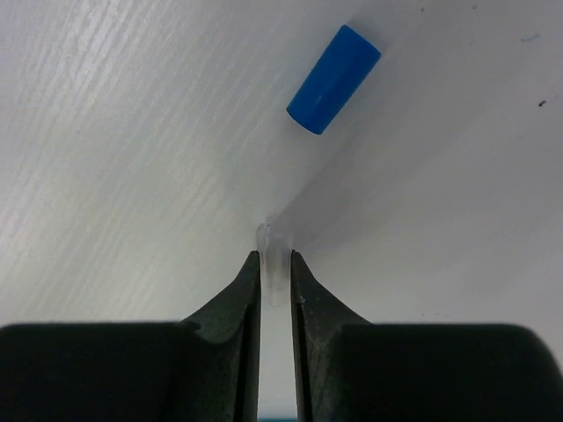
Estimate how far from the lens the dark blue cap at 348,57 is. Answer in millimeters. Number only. 101
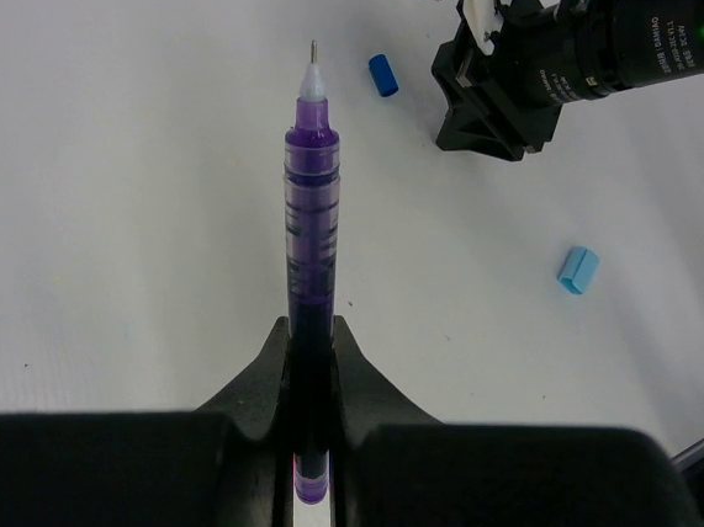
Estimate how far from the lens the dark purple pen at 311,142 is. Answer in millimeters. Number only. 80
